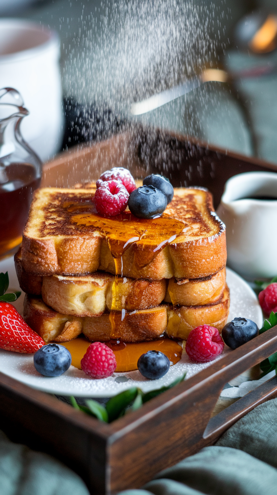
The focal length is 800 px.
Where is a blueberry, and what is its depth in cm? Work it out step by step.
Pixel: (239, 332)
Edge pixels: (222, 338), (256, 325)
Apparent size = √((256 - 222)² + (338 - 325)²) = 36 px
Physical size ≈ 2.0 cm
Depth = focal length · physical size / apparent size = 800 · 2.0 / 36 = 44.4 cm
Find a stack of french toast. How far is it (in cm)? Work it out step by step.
Pixel: (121, 269)
Edge pixels: (16, 266), (223, 270)
Apparent size = √((223 - 16)² + (270 - 266)²) = 207 px
Physical size ≈ 11.8 cm
Depth = focal length · physical size / apparent size = 800 · 11.8 / 207 = 45.6 cm
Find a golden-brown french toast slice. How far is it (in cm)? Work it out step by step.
Pixel: (117, 291)
Edge pixels: (22, 289), (222, 292)
Apparent size = √((222 - 22)² + (292 - 289)²) = 200 px
Physical size ≈ 11.4 cm
Depth = focal length · physical size / apparent size = 800 · 11.4 / 200 = 45.6 cm
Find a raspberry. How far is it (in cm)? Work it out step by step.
Pixel: (204, 344)
Edge pixels: (190, 358), (218, 330)
Apparent size = √((218 - 190)² + (358 - 330)²) = 40 px
Physical size ≈ 2.1 cm
Depth = focal length · physical size / apparent size = 800 · 2.1 / 40 = 42.0 cm
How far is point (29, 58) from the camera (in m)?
0.58
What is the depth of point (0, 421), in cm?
39.1
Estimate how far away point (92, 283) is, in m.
0.45
